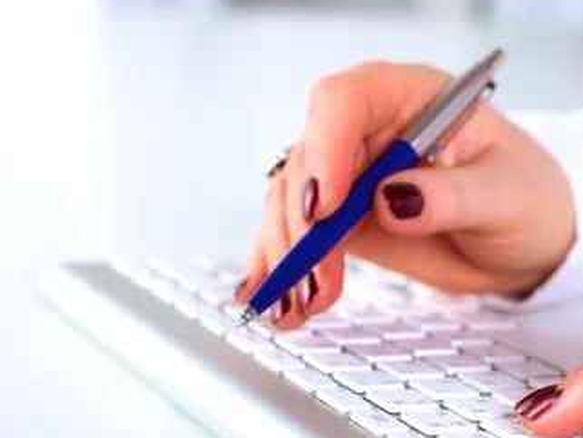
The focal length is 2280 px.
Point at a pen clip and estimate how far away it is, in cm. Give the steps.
Pixel: (458, 124)
Edges: (425, 160), (494, 82)
Apparent span = sqrt((494 - 425)**2 + (160 - 82)**2) = 104 px
Actual span ~ 3.4 cm
Depth = focal length * actual span / apparent span = 2280 * 3.4 / 104 = 74.5 cm
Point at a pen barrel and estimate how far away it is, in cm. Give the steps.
Pixel: (333, 226)
Edges: (255, 308), (409, 144)
Apparent span = sqrt((409 - 255)**2 + (308 - 144)**2) = 225 px
Actual span ~ 6.9 cm
Depth = focal length * actual span / apparent span = 2280 * 6.9 / 225 = 69.9 cm
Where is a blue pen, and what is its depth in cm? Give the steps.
Pixel: (376, 173)
Edges: (238, 326), (500, 53)
Apparent span = sqrt((500 - 238)**2 + (326 - 53)**2) = 378 px
Actual span ~ 11.9 cm
Depth = focal length * actual span / apparent span = 2280 * 11.9 / 378 = 71.8 cm
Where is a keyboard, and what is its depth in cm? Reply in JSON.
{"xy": [451, 435], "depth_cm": 58.1}
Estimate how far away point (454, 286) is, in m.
0.762
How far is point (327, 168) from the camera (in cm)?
70.1
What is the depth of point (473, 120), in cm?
76.1
